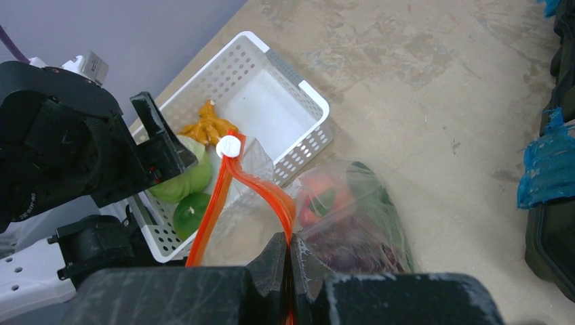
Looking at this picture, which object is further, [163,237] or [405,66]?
[405,66]

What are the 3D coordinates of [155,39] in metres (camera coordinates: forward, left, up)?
(0.542, 0.254, 0.235)

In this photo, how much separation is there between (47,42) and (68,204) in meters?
0.307

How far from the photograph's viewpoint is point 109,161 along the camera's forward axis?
0.865 feet

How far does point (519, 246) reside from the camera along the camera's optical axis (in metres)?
0.327

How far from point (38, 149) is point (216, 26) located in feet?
1.570

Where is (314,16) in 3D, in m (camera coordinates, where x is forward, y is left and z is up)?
(0.518, -0.039, 0.265)

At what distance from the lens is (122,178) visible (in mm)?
295

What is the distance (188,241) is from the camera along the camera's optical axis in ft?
1.246

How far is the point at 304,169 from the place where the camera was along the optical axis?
1.428 ft

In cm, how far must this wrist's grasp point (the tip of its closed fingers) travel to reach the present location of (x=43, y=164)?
19.7

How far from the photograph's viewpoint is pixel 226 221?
1.388ft

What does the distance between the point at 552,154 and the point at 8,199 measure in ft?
1.402

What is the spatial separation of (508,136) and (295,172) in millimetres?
278

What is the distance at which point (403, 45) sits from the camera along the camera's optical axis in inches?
17.56

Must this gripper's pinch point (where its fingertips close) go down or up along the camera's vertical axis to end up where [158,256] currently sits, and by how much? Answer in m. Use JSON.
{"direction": "down", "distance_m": 0.081}

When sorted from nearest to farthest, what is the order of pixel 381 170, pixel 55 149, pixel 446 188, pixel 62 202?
1. pixel 55 149
2. pixel 62 202
3. pixel 446 188
4. pixel 381 170

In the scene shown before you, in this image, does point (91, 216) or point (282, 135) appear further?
point (282, 135)

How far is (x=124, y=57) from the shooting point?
52.8 centimetres

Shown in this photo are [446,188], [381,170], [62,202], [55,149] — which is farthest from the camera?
[381,170]

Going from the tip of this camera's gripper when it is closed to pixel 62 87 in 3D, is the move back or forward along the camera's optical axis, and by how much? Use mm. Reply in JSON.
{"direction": "forward", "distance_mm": 61}

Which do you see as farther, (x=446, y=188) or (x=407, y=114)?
(x=407, y=114)

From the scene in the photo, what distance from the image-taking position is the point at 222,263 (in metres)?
0.438

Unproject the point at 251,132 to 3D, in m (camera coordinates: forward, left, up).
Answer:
(0.487, 0.068, 0.056)

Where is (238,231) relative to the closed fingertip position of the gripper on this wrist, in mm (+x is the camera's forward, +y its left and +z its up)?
(296, 79, -63)

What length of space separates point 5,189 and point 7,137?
45 millimetres

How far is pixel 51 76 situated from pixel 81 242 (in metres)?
0.221
